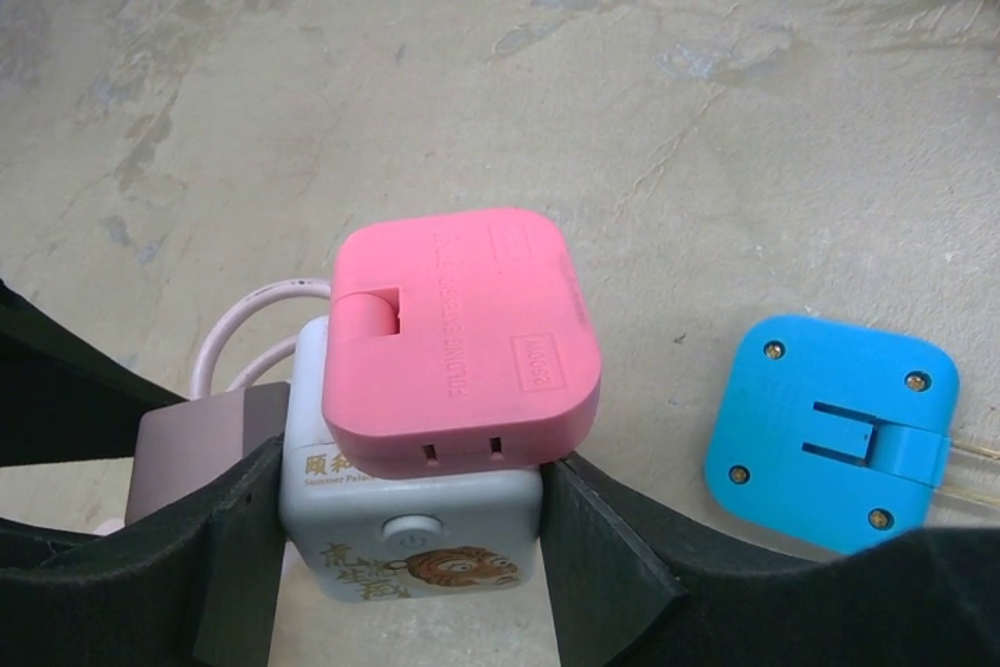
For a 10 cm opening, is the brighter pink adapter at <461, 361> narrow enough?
yes
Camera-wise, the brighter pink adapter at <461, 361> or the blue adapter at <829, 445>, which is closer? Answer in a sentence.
The brighter pink adapter at <461, 361> and the blue adapter at <829, 445> differ in depth, and the closer of them is the brighter pink adapter.
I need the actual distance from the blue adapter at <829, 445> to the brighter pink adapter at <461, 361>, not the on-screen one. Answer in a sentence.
The Euclidean distance from the blue adapter at <829, 445> to the brighter pink adapter at <461, 361> measures 12.5 cm.
